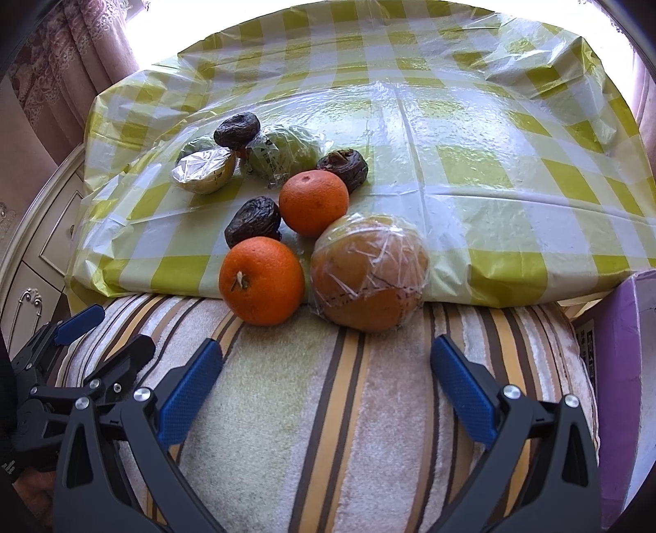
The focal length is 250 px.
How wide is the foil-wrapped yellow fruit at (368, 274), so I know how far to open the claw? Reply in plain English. Something like 5.5 cm.
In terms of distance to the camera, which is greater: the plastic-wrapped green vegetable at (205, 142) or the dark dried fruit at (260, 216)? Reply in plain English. The plastic-wrapped green vegetable sits farther back.
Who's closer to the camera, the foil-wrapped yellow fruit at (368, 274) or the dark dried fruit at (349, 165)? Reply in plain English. That's the foil-wrapped yellow fruit.
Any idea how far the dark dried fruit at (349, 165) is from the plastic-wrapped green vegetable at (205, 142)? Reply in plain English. roughly 16.6 cm
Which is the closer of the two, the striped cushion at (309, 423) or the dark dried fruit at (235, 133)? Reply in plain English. Going with the striped cushion.
